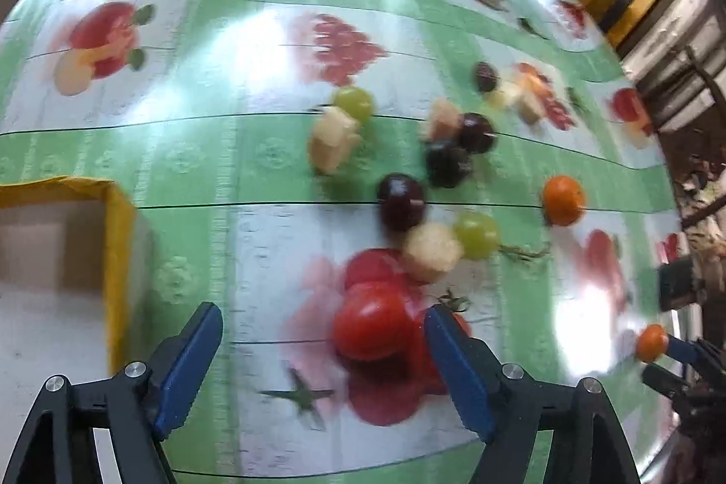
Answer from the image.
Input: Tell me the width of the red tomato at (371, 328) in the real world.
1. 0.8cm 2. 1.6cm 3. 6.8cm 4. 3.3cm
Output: 4.
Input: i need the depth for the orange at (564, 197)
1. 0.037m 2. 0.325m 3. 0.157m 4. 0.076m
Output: 3.
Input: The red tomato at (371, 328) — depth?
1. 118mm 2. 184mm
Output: 1.
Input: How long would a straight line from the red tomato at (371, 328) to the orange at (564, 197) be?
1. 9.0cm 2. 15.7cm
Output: 2.
